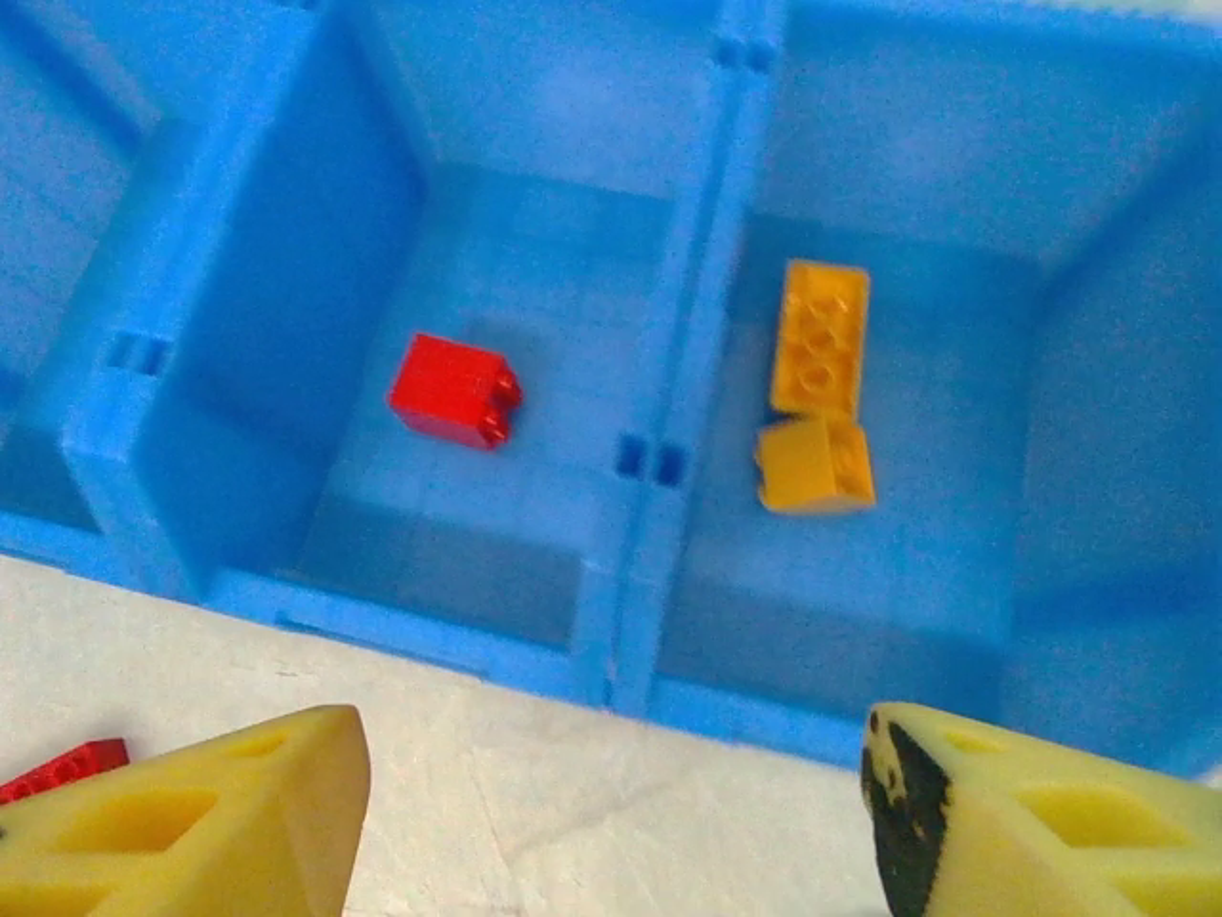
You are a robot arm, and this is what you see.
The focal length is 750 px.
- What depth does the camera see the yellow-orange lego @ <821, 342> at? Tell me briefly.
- The estimated depth of the yellow-orange lego @ <821, 342> from the camera is 29.7 centimetres.
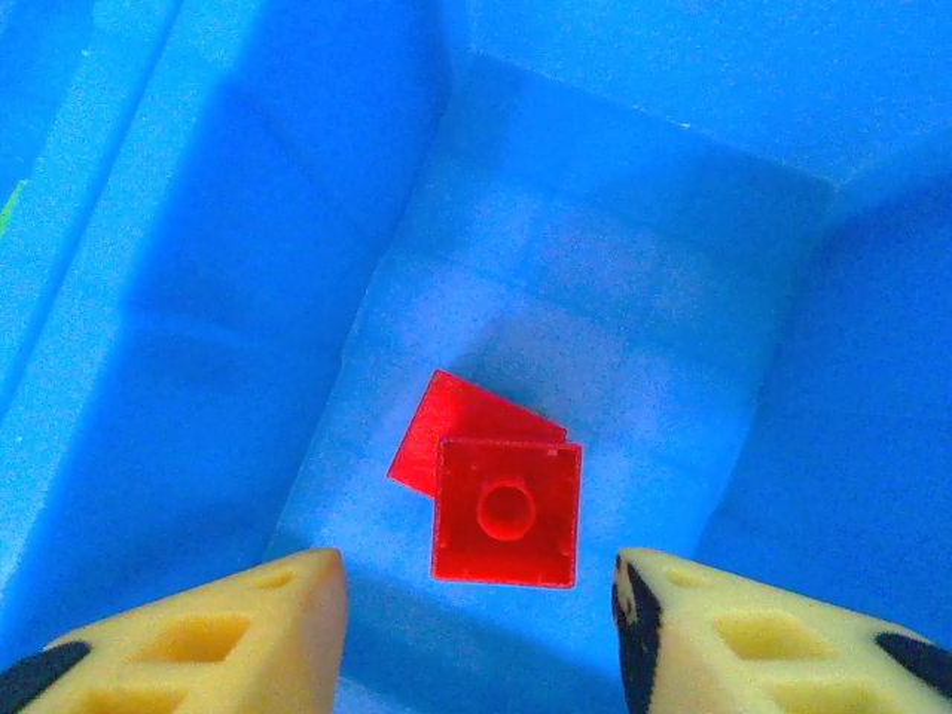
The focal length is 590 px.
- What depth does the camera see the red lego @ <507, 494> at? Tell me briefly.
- The estimated depth of the red lego @ <507, 494> from the camera is 13.2 centimetres.
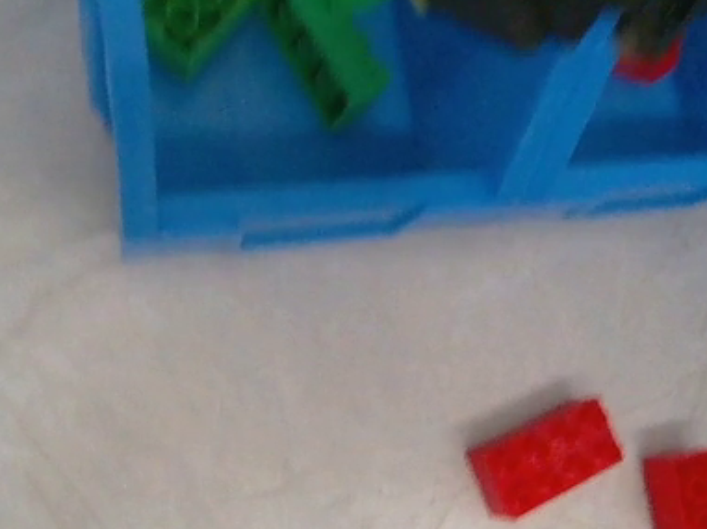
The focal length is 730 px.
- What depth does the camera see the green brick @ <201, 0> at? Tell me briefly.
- The estimated depth of the green brick @ <201, 0> from the camera is 29.3 centimetres.
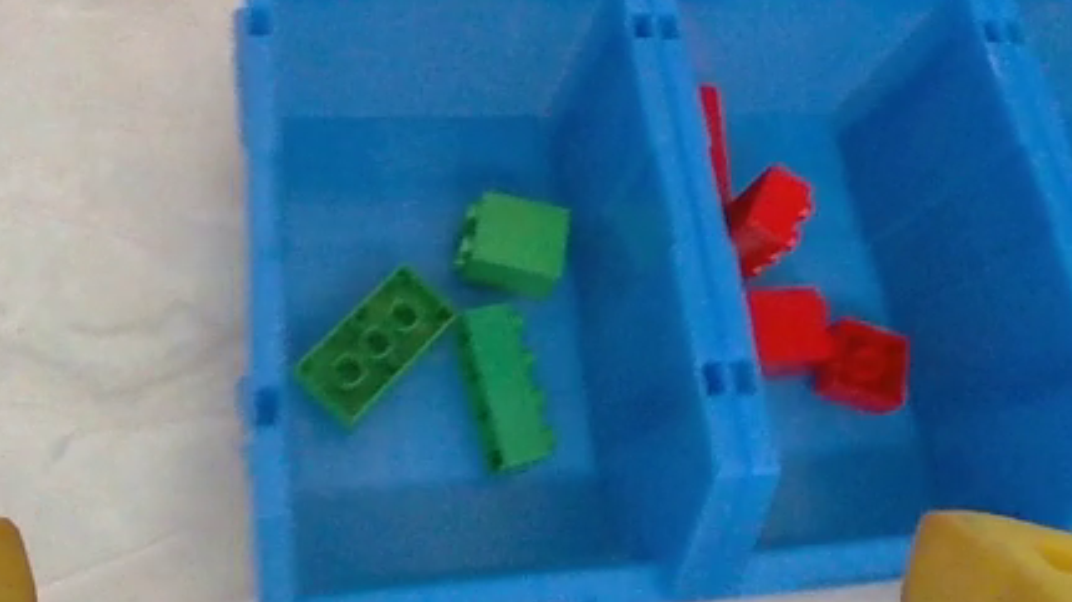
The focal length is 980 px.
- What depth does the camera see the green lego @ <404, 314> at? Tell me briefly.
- The estimated depth of the green lego @ <404, 314> from the camera is 40.3 centimetres.
